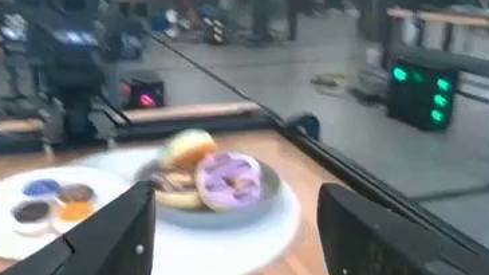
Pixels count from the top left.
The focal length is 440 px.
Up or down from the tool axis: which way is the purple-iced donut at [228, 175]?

The gripper should go down.

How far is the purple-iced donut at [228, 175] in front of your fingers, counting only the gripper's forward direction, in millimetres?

I'd say 390 mm.

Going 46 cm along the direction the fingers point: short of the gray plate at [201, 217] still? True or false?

False.

